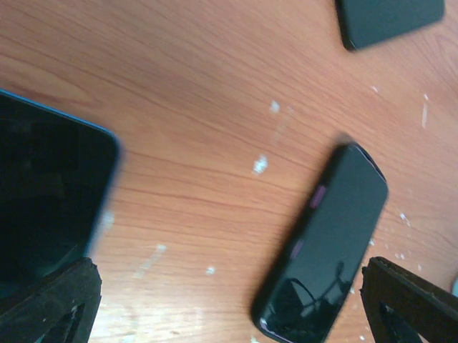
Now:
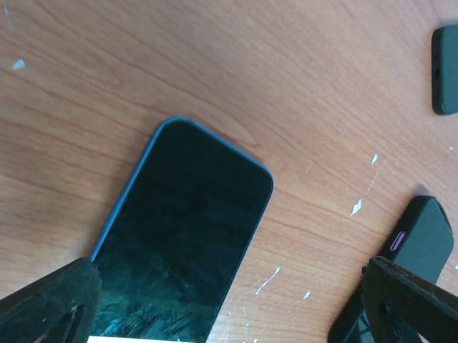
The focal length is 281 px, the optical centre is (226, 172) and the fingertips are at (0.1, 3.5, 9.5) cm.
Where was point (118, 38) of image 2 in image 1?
out of view
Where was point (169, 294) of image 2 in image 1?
out of view
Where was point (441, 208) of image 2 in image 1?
[368, 155]
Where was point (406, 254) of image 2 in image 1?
[329, 209]
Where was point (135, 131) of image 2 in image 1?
out of view
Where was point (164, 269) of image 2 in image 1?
out of view
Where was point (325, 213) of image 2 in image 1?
[216, 175]
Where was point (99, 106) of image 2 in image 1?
out of view
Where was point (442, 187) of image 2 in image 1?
[370, 132]
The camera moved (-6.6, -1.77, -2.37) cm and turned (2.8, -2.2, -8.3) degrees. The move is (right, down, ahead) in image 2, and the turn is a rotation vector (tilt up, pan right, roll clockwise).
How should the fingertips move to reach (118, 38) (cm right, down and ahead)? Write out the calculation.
Same point in image 1: out of view, so can't triangulate
Depth ≈ 11.4 cm
Right of the camera = (x - centre x) × depth / focal length = (118 - 226) × 11.4 / 281 = -4.4 cm
Down from the camera = (y - centre y) × depth / focal length = (38 - 172) × 11.4 / 281 = -5.4 cm
Offset = (right, down, depth) - fingertips = (-4.4, -5.4, 11.4) - (0.1, 3.5, 9.5) = (-4.5, -8.9, 1.9) cm
Between the fingers? no
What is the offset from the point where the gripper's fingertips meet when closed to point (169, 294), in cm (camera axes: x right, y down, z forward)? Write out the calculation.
Same point in image 1: out of view, so can't triangulate
Depth ≈ 13.1 cm
Right of the camera = (x - centre x) × depth / focal length = (169 - 226) × 13.1 / 281 = -2.7 cm
Down from the camera = (y - centre y) × depth / focal length = (294 - 172) × 13.1 / 281 = 5.7 cm
Offset = (right, down, depth) - fingertips = (-2.7, 5.7, 13.1) - (0.1, 3.5, 9.5) = (-2.8, 2.2, 3.6) cm
Between the fingers? no
